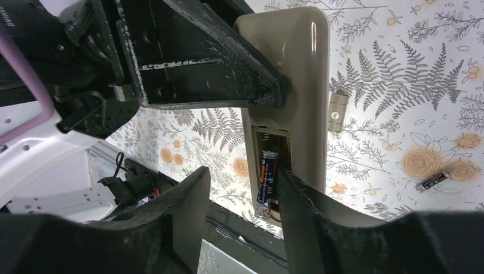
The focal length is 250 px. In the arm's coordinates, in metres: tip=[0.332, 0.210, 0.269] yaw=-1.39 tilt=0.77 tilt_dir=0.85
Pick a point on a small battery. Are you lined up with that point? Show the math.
Small battery: pixel (269, 156)
Going straight down, the gripper lands at: (247, 166)
Error right in the image ≈ 0.015 m
Error up in the image ≈ 0.009 m
Image right, in the arm's axes = (cos(yaw), sin(yaw)) = (cos(-1.39), sin(-1.39)) = (0.180, -0.984)
Image up, in the arm's axes = (-sin(yaw), cos(yaw)) = (0.984, 0.180)
Move = error right · image right + error up · image up = 0.015 · (0.180, -0.984) + 0.009 · (0.984, 0.180) = (0.012, -0.013) m
Goal = tip + move = (0.332, 0.210) + (0.012, -0.013) = (0.344, 0.197) m
Distance to move = √(0.012² + (-0.013)²) = 0.018 m
Lined up (within 0.02 m)? 0.018 < 0.02, so yes
